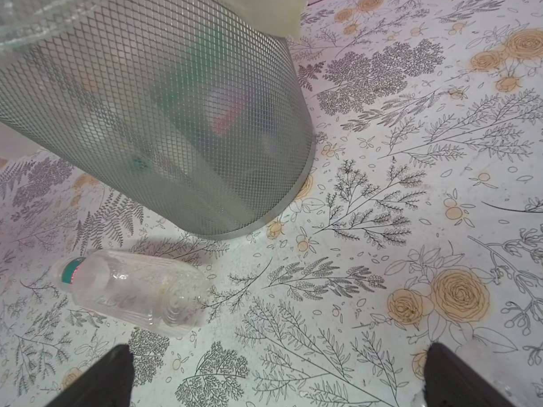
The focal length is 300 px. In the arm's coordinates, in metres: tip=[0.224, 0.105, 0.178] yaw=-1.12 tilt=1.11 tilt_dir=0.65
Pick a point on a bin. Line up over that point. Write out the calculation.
Bin: at (133, 116)
Where the gripper would land: (364, 395)
Error right in the image ≈ -0.093 m
Error up in the image ≈ 0.129 m
Image right, in the arm's axes = (cos(yaw), sin(yaw)) = (cos(-1.12), sin(-1.12)) = (0.436, -0.900)
Image up, in the arm's axes = (-sin(yaw), cos(yaw)) = (0.900, 0.436)
Move = error right × image right + error up × image up = -0.093 × (0.436, -0.900) + 0.129 × (0.900, 0.436) = (0.076, 0.140) m
New position = tip + move = (0.224, 0.105) + (0.076, 0.140) = (0.300, 0.245) m
Distance to move = √(0.076² + 0.140²) = 0.159 m
Lined up before the move (within 0.02 m)? 0.159 ≥ 0.02, so no
